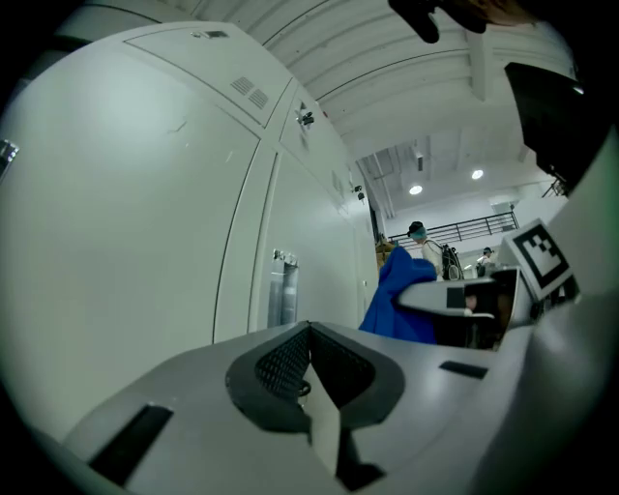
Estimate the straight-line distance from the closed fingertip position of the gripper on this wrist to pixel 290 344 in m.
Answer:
0.036

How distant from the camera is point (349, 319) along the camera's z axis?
28.5 centimetres

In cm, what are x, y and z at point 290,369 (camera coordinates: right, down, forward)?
(-1.1, 7.6, 7.6)

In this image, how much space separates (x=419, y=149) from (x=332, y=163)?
511.9cm

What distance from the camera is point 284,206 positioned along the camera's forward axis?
0.613ft

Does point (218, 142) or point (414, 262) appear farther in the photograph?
point (414, 262)

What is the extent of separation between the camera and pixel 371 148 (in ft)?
4.545

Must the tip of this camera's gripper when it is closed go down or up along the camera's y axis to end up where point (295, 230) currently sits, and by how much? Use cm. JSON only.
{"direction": "up", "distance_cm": 7.9}

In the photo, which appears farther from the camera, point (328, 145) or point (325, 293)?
point (328, 145)

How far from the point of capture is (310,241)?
22.1 centimetres

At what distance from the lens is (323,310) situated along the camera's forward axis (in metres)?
0.215

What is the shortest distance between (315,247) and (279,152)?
0.525 ft

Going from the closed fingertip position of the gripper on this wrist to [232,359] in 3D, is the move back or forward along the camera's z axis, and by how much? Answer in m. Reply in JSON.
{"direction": "back", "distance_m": 0.055}

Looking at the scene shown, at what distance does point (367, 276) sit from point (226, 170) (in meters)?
0.438

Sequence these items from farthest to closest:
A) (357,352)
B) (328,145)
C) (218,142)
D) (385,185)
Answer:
(385,185)
(328,145)
(218,142)
(357,352)

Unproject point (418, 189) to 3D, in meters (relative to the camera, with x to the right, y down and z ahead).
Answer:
(4.047, -2.224, 4.422)

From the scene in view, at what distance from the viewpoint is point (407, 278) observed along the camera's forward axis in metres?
0.131

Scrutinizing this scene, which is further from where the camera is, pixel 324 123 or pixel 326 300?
pixel 324 123

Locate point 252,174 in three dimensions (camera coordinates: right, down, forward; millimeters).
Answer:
(-63, -86, 151)

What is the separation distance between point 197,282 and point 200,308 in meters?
0.020

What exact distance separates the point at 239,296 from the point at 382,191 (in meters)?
6.360

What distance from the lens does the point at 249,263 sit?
131 millimetres

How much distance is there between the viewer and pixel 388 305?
132 mm

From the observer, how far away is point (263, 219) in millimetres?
155

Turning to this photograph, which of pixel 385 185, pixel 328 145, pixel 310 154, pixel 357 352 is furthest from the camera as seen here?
pixel 385 185

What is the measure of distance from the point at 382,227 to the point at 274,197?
691.5 cm

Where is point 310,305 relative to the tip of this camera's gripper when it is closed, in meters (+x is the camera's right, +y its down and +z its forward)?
(-0.005, 0.024, 0.084)
